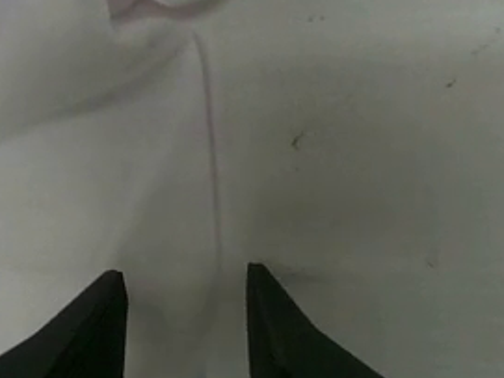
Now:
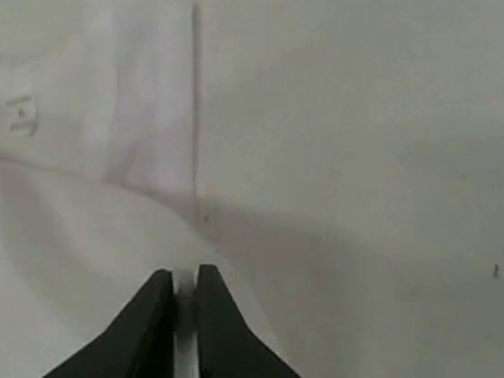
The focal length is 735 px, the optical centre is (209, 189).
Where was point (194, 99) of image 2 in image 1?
out of view
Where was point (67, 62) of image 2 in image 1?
out of view
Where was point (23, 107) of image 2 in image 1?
out of view
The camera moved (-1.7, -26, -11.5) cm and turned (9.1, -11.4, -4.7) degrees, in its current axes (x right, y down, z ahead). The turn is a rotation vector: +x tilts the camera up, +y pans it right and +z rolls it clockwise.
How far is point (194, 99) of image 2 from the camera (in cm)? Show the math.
In image 1: out of view, so can't triangulate
Estimated depth ≈ 26.8 cm
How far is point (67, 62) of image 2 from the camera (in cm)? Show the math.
In image 1: out of view, so can't triangulate
Estimated depth ≈ 30.2 cm
